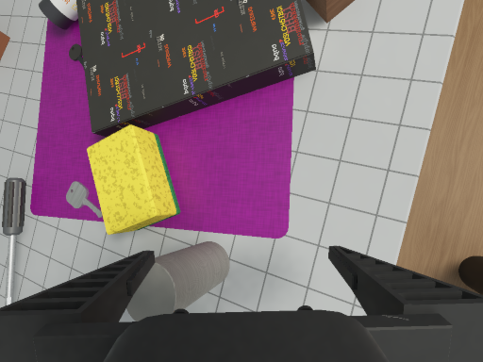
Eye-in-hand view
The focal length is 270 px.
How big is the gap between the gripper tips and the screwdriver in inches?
12.6
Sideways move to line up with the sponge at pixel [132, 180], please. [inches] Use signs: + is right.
-3.7
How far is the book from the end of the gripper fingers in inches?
7.3
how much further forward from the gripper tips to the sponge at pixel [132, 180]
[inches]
3.9
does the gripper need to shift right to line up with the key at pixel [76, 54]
No
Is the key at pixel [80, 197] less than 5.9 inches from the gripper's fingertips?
No
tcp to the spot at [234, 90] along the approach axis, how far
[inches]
4.5
